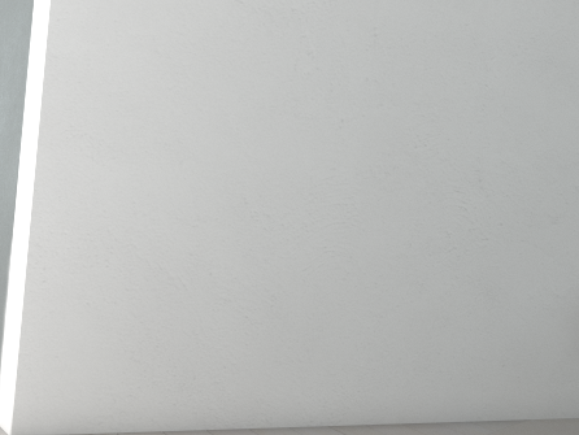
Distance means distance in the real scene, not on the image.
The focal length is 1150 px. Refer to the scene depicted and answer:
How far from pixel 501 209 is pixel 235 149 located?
96cm

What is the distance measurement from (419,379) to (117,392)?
980mm

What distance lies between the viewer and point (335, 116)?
343 centimetres

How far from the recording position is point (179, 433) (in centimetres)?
326

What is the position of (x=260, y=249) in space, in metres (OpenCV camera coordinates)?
(-0.08, 0.09, 3.36)

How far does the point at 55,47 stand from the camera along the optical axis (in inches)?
120

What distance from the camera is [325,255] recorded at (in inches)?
136

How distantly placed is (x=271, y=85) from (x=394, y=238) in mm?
622

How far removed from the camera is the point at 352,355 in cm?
352

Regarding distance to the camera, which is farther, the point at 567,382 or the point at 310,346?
the point at 567,382

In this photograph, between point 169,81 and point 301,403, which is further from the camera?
point 301,403

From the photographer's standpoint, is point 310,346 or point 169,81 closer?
point 169,81

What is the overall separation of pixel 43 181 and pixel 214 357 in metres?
0.70

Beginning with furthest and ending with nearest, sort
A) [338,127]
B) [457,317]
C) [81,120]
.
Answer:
[457,317] → [338,127] → [81,120]

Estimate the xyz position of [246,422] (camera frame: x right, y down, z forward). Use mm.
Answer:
(-124, 595, 3376)

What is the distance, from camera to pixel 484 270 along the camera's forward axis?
371 centimetres

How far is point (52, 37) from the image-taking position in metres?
3.05

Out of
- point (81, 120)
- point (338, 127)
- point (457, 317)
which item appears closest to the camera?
point (81, 120)

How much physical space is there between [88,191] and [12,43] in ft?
1.86

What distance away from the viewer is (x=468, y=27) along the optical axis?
3.62 metres

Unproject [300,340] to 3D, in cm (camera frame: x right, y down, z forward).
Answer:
(3, 37, 344)

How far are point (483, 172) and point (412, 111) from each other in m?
0.34

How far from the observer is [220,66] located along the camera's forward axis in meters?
3.26
